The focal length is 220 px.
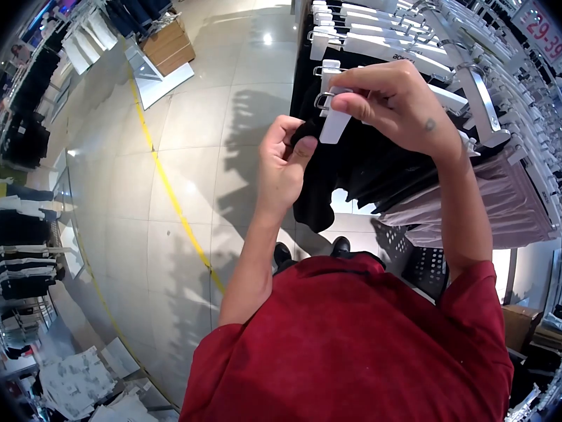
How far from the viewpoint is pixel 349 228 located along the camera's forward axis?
1.441m

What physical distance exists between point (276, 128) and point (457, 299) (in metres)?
0.327

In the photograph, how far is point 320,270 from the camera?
475 mm

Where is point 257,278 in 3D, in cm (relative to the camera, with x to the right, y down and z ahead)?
(-3.5, 10.1, 31.1)

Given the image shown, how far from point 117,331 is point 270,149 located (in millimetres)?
2450

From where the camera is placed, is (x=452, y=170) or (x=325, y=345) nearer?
(x=452, y=170)

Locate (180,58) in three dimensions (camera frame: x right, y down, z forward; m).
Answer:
(-1.020, -1.547, 1.605)

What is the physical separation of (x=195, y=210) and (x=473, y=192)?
161.7 centimetres

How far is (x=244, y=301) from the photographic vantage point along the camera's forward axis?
1.040 ft

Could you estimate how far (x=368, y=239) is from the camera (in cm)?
143.1

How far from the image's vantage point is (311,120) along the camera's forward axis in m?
0.195

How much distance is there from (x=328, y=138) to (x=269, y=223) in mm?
128

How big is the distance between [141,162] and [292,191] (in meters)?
1.905

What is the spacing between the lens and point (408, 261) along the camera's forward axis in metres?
1.376

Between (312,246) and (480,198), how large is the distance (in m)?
1.287

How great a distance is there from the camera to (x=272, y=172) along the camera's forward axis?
0.238 meters

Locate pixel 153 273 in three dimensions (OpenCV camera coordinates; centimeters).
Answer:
(-106.6, 51.6, 151.4)

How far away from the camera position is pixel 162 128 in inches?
63.96

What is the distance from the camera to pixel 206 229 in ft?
5.042
